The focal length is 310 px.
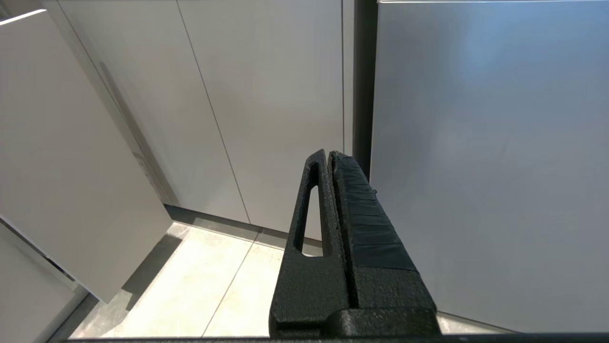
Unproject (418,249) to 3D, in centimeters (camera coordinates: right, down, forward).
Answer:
(24.2, 17.5, 67.8)

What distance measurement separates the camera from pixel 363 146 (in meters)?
0.682

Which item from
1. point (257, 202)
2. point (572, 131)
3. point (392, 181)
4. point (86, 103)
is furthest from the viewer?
point (257, 202)

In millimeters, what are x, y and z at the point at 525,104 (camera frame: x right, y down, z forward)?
(285, -85, 402)

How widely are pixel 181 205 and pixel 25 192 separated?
47.2 centimetres

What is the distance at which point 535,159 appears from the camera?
44.6 cm

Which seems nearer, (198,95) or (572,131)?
(572,131)

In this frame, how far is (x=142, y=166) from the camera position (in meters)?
0.972

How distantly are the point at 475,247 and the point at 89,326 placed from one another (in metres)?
1.051

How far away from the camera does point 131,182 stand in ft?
2.764

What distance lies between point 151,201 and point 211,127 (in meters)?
0.345

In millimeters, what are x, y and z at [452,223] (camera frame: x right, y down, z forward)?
(275, 102, 590)

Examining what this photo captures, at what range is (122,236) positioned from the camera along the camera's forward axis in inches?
33.13

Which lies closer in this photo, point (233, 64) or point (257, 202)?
point (233, 64)

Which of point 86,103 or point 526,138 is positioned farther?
point 86,103

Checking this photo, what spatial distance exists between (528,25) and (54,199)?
89.6cm

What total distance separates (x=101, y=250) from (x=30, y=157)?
298 mm

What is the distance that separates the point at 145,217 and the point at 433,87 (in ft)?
2.802

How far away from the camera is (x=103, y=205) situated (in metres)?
0.775

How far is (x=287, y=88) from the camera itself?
2.011 ft

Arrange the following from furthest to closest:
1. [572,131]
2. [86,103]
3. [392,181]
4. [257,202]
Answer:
[257,202] → [86,103] → [392,181] → [572,131]

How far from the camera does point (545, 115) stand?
0.401 metres

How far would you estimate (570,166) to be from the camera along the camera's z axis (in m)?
0.434
